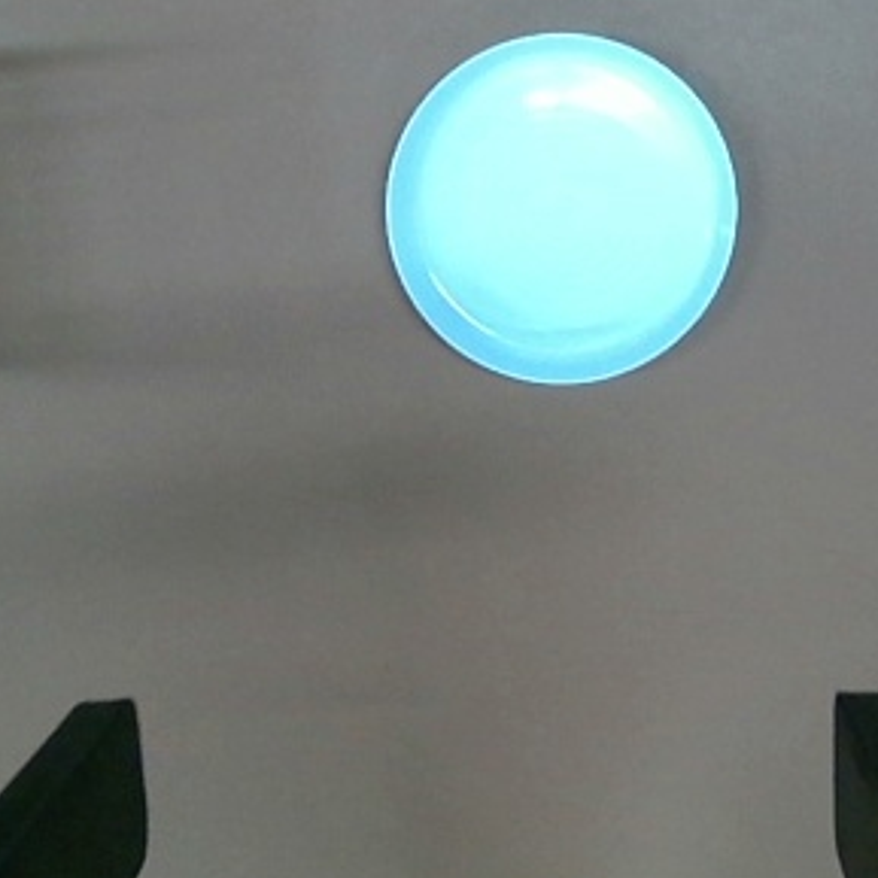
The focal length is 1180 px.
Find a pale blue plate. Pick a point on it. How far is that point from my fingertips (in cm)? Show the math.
Where the fingertips would meet: at (489, 718), depth ~ 16.4 cm
Pale blue plate: at (566, 202), depth ~ 63.0 cm
Forward = object depth - fingertip depth = 63.0 - 16.4 = 46.6 cm
Right of the fingertips ~ 1.1 cm
Down from the fingertips ~ -10.7 cm
Straight-line distance = sqrt(forward**2 + right**2 + down**2) = sqrt(46.6**2 + 1.1**2 + (-10.7)**2) = 47.8 cm
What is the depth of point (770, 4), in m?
0.62
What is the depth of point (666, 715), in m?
0.67
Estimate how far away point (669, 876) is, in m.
0.69
